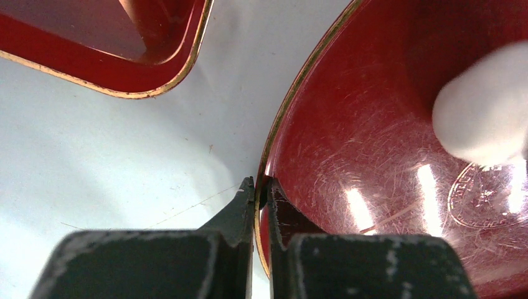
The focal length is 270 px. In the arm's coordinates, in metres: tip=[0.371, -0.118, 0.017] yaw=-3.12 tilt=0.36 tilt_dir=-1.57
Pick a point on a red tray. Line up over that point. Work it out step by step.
Red tray: pixel (117, 46)
Going straight down, the gripper lands at: (263, 178)
Gap right in the image ≈ -0.062 m
Gap up in the image ≈ 0.072 m
Image right, in the arm's axes = (cos(yaw), sin(yaw)) = (cos(-3.12), sin(-3.12)) = (-1.000, -0.022)
Image up, in the arm's axes = (-sin(yaw), cos(yaw)) = (0.022, -1.000)
Move = gap right · image right + gap up · image up = -0.062 · (-1.000, -0.022) + 0.072 · (0.022, -1.000) = (0.064, -0.071) m
Target = tip + move = (0.371, -0.118) + (0.064, -0.071) = (0.435, -0.189) m
Distance to move = √(0.064² + (-0.071)²) = 0.096 m
Lined up to begin with (within 0.02 m)? 0.096 ≥ 0.02, so no
